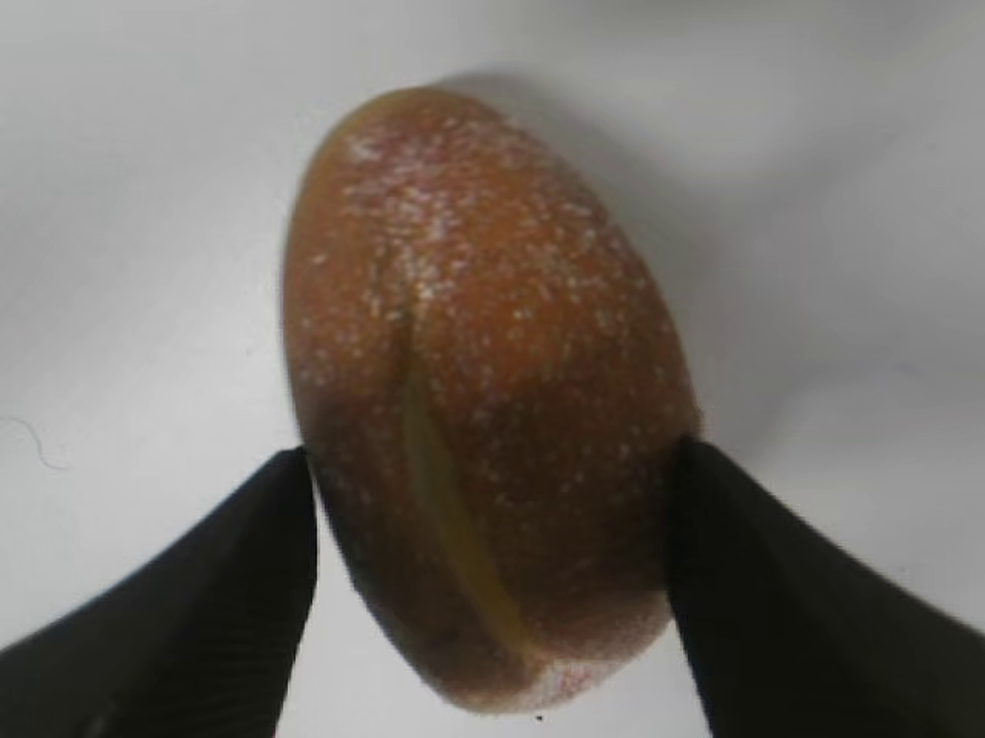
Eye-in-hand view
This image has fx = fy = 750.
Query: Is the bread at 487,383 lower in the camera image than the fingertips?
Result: no
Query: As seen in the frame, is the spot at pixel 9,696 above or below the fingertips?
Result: below
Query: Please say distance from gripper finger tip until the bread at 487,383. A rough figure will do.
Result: 3 centimeters
